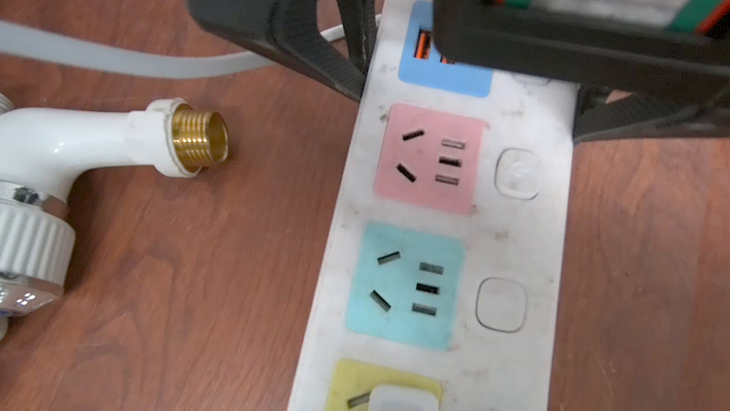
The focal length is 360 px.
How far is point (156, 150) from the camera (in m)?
0.13
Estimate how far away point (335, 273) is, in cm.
11.4
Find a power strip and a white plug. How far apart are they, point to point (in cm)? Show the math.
Power strip: pixel (435, 298), depth ≈ 11.2 cm
White plug: pixel (400, 407), depth ≈ 9.6 cm
Offset in the image plane ≈ 2.7 cm
Depth offset = 11.2 - 9.6 = 1.6 cm
Total distance = sqrt(offset in the image plane^2 + depth offset^2) = sqrt(2.7^2 + 1.6^2) = 3.1 cm
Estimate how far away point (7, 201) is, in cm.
11.6
